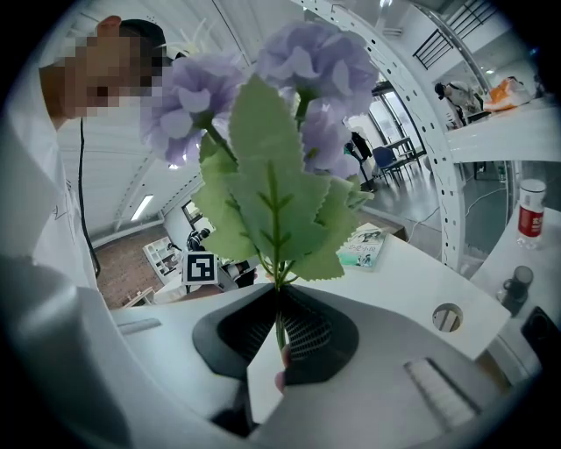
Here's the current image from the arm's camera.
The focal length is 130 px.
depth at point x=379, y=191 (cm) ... 247.6
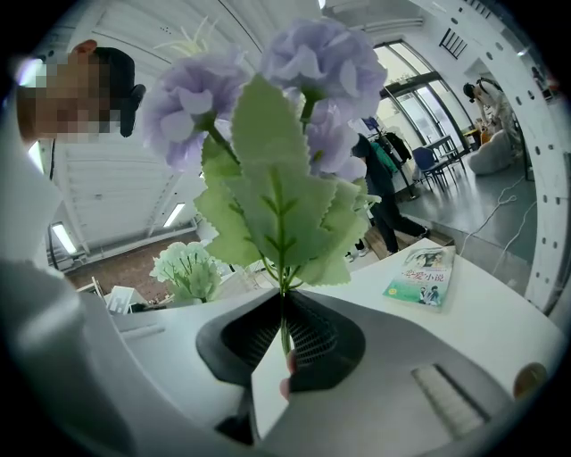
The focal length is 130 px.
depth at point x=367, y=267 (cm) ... 44.0
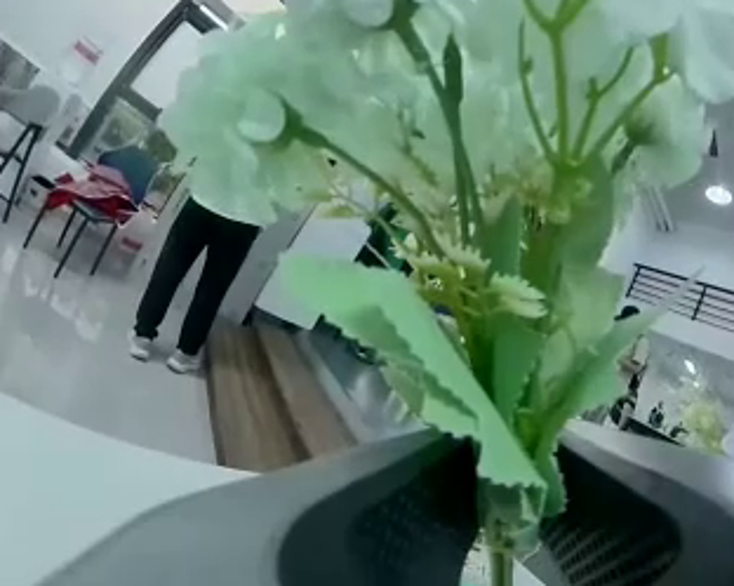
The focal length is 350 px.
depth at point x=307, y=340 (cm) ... 309.1
